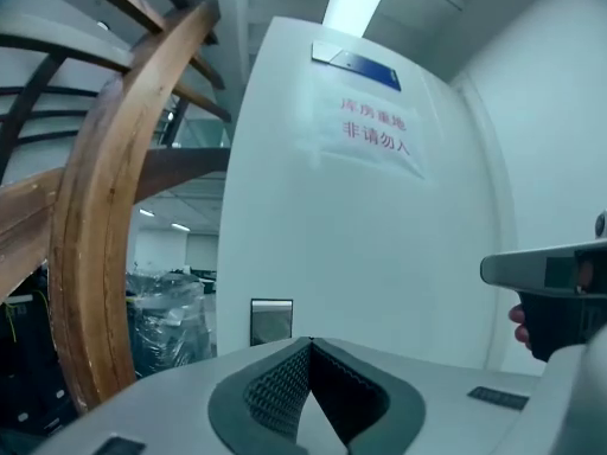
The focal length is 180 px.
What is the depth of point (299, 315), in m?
0.28
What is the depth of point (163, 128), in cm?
173.6
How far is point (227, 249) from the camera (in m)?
0.26
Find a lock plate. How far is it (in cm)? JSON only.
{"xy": [272, 321], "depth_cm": 26.5}
